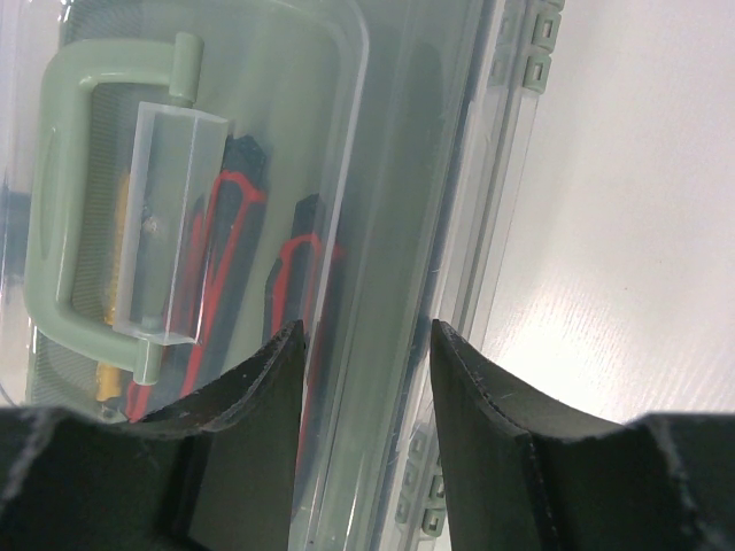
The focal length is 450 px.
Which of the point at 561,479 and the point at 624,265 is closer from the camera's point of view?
the point at 561,479

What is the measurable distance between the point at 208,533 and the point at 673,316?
1.087ft

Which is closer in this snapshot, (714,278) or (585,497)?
(585,497)

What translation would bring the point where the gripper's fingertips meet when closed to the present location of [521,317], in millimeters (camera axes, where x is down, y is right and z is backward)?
(11, 110, -179)

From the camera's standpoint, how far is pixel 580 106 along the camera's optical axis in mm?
305

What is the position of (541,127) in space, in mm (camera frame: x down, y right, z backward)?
(-106, 118, -311)

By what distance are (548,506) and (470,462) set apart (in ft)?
0.11

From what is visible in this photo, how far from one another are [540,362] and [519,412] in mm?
274

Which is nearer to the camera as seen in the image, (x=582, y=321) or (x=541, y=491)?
(x=541, y=491)

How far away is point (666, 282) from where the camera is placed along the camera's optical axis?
0.30m

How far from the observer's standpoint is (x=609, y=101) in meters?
0.30

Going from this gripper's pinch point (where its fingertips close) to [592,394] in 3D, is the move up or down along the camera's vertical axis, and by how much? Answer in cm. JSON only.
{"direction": "down", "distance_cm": 6.6}

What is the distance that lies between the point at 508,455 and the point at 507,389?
0.087ft

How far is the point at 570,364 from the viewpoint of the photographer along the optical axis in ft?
1.06

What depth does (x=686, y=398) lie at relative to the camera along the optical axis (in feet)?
1.00

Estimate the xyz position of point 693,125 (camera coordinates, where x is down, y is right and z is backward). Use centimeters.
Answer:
(-10.1, 21.0, -29.1)

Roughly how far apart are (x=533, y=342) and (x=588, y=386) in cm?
4.9

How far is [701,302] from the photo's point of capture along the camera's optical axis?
0.30 metres

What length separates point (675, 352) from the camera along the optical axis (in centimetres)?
30.6

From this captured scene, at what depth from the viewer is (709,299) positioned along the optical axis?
0.978ft

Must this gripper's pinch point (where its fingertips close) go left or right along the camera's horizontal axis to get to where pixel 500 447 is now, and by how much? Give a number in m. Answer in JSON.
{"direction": "right", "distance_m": 0.020}

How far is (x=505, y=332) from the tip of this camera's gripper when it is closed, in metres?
0.21

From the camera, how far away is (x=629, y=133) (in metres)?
0.30

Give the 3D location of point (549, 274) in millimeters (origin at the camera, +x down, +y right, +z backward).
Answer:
(-3, 127, -321)
